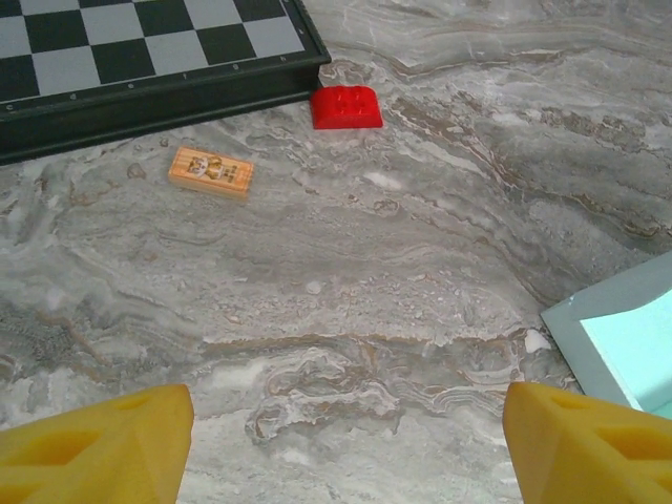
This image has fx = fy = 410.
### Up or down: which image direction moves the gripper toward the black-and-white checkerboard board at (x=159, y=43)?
up

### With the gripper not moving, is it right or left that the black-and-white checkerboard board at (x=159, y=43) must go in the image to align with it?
right

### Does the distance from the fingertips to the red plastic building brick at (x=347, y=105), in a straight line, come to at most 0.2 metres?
nope

